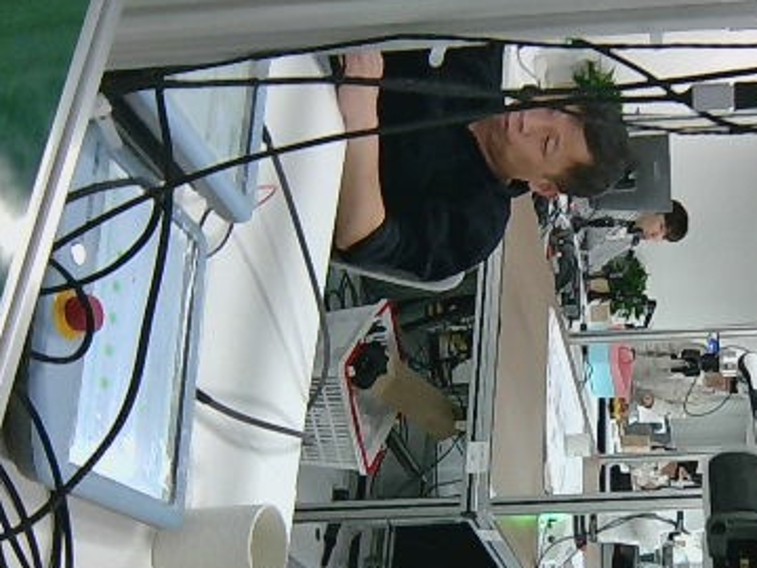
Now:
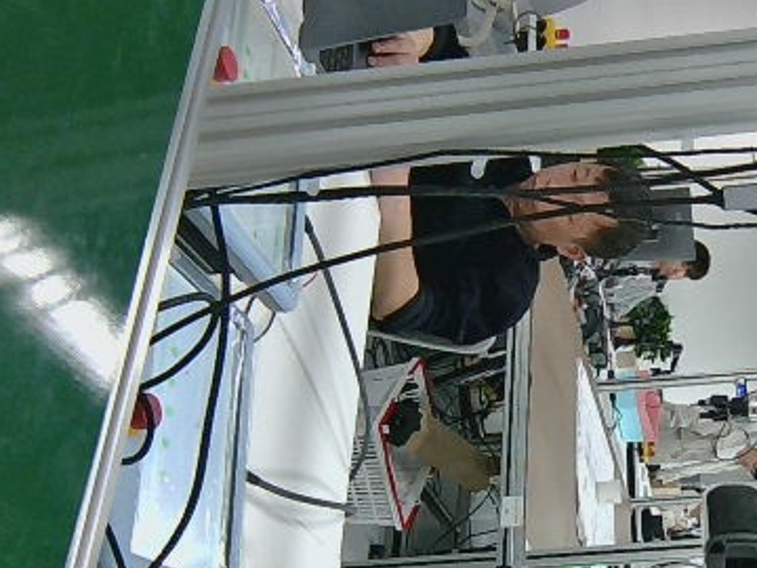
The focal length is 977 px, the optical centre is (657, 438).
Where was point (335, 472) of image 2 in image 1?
[292, 399]
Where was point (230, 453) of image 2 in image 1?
[178, 369]
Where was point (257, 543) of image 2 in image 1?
[207, 465]
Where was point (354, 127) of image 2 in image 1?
[304, 6]
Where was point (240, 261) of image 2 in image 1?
[188, 160]
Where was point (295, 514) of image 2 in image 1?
[248, 438]
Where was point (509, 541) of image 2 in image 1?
[474, 487]
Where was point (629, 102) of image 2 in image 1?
out of view
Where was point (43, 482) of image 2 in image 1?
out of view
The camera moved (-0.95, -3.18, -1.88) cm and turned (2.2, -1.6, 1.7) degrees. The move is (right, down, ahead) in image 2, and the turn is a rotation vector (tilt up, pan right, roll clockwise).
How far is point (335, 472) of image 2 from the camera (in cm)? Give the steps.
Match in image 1: (292, 399)
Lens distortion: small
Without the rotation = (292, 399) rotated by (-2.2, 1.6, -1.7) degrees = (323, 447)
Disparity in y = 447 - 472 = -25 px
Pixels from centre = 447 - 438 = 9 px
Depth = (focal length × move down - pixels from centre × move ahead) / disparity = (977 × (-3.18) - 9 × (-1.88)) / (-25) = (-3106.86 - (-16.92)) / (-25) = -3089.94 / (-25) = 123.6 cm
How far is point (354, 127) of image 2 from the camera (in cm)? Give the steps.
Match in image 1: (304, 6)
Lens distortion: small
Without the rotation = (304, 6) rotated by (-2.2, 1.6, -1.7) degrees = (328, 64)
Disparity in y = 64 - 127 = -63 px
Pixels from centre = 64 - 438 = -374 px
Depth = (focal length × move down - pixels from centre × move ahead) / disparity = (977 × (-3.18) - (-374) × (-1.88)) / (-63) = (-3106.86 - 703.12) / (-63) = -3809.98 / (-63) = 60.5 cm
